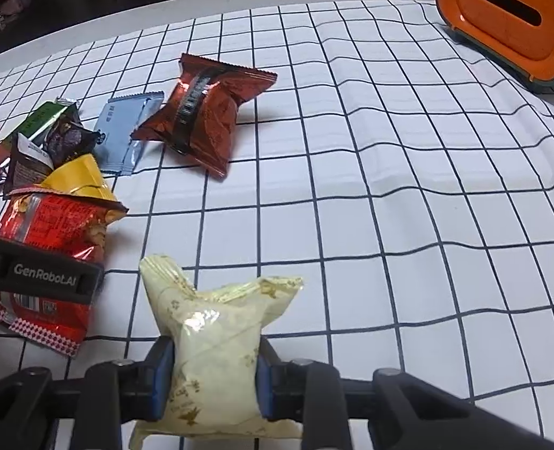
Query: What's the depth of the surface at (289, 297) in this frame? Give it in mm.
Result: It's 146 mm away.
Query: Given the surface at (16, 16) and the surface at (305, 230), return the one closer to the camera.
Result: Should be the surface at (305, 230).
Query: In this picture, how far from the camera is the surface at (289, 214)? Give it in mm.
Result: It's roughly 265 mm from the lens.
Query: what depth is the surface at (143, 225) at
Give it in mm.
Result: I'd say 268 mm.
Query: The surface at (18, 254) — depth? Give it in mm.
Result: Roughly 132 mm from the viewpoint.
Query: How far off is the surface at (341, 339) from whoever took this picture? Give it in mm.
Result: It's about 209 mm away.
